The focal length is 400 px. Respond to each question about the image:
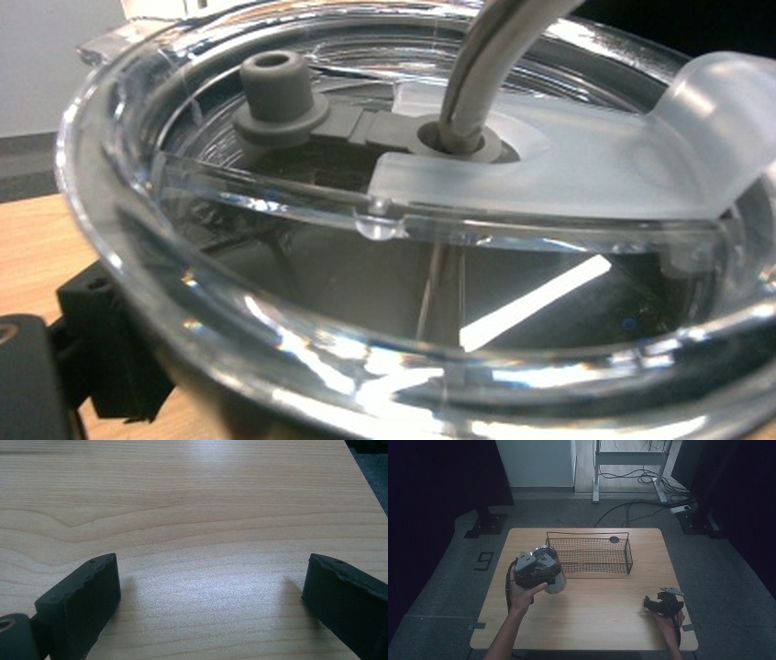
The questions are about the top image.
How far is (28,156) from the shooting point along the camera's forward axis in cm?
139.9

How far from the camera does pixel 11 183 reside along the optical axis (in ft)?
4.21

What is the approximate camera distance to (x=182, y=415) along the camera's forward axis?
26.2cm

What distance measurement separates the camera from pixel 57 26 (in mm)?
1235
